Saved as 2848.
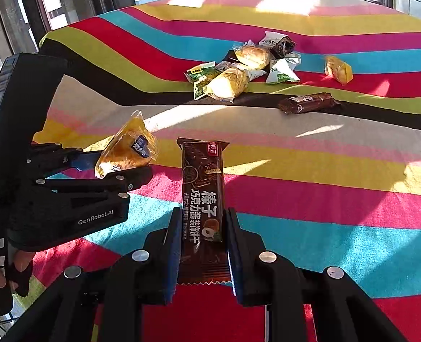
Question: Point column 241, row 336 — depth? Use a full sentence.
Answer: From the viewpoint of this photo, point column 241, row 336 is 116 millimetres away.

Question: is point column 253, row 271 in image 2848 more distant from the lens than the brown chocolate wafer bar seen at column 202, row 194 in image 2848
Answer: no

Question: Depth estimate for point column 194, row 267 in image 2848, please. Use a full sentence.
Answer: From the lens, point column 194, row 267 in image 2848 is about 103 millimetres away.

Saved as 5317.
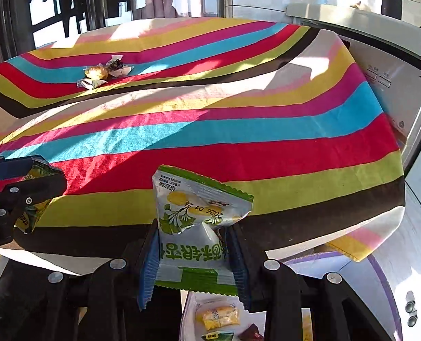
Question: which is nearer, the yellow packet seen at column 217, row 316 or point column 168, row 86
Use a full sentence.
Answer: Measured from the camera, the closer of the yellow packet seen at column 217, row 316 and point column 168, row 86 is the yellow packet seen at column 217, row 316.

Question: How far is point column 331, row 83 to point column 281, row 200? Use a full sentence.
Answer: A straight line from point column 331, row 83 to point column 281, row 200 would be 293 millimetres long.

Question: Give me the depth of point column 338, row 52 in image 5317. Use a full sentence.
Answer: The camera depth at point column 338, row 52 in image 5317 is 309 millimetres.

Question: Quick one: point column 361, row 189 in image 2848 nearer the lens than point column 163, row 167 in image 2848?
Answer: yes

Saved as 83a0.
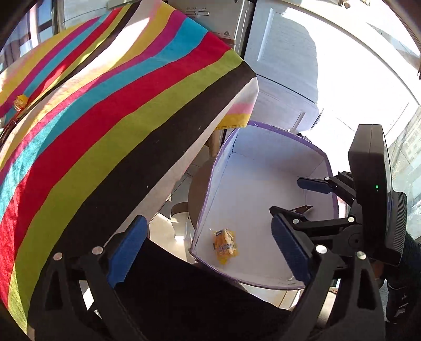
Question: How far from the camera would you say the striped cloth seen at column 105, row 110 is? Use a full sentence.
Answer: The camera depth at the striped cloth seen at column 105, row 110 is 150 millimetres.

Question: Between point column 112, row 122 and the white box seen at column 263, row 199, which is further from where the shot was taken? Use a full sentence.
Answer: Of the two, the white box seen at column 263, row 199 and point column 112, row 122, the farther is the white box seen at column 263, row 199.

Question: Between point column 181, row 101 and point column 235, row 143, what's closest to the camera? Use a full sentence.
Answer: Of point column 181, row 101 and point column 235, row 143, the shallower in depth is point column 181, row 101.

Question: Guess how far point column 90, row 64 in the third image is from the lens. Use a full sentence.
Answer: Point column 90, row 64 in the third image has a depth from the camera of 243 millimetres.

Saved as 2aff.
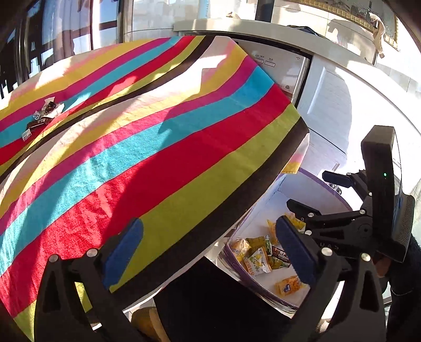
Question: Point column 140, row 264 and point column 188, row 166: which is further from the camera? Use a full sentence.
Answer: Comparing how far point column 140, row 264 and point column 188, row 166 are from the camera, the farther is point column 188, row 166.

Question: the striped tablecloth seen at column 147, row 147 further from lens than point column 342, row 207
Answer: no

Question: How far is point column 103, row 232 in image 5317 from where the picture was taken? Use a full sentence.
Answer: Point column 103, row 232 in image 5317 sits 161 millimetres from the camera.

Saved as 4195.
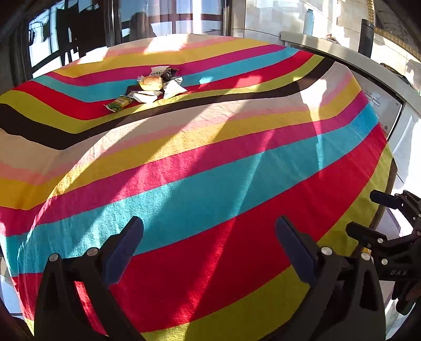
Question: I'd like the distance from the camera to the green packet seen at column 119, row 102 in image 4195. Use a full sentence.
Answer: The z-distance from the camera to the green packet seen at column 119, row 102 in image 4195 is 307 millimetres.

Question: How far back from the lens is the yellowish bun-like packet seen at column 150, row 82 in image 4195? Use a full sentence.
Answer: The yellowish bun-like packet seen at column 150, row 82 in image 4195 sits 306 millimetres from the camera.

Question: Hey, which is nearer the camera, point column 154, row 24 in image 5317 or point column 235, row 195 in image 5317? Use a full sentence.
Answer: Checking point column 154, row 24 in image 5317 against point column 235, row 195 in image 5317, the one with less depth is point column 235, row 195 in image 5317.

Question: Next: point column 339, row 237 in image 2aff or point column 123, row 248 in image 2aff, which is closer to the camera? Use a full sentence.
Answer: Weighing point column 339, row 237 in image 2aff against point column 123, row 248 in image 2aff for camera distance, the nearer is point column 123, row 248 in image 2aff.

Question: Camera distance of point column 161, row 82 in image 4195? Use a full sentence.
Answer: The image puts point column 161, row 82 in image 4195 at a depth of 318 millimetres.

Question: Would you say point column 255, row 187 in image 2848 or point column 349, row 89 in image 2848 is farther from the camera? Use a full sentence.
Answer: Depth comparison of point column 255, row 187 in image 2848 and point column 349, row 89 in image 2848: the farther is point column 349, row 89 in image 2848.

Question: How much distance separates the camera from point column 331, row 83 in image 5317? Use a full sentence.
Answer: The camera's distance to point column 331, row 83 in image 5317 comes out to 333 millimetres.

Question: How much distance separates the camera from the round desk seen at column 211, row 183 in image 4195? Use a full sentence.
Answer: The distance from the camera to the round desk seen at column 211, row 183 in image 4195 is 169 millimetres.

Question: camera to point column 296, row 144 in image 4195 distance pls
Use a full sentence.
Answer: The distance between the lens and point column 296, row 144 in image 4195 is 223 millimetres.

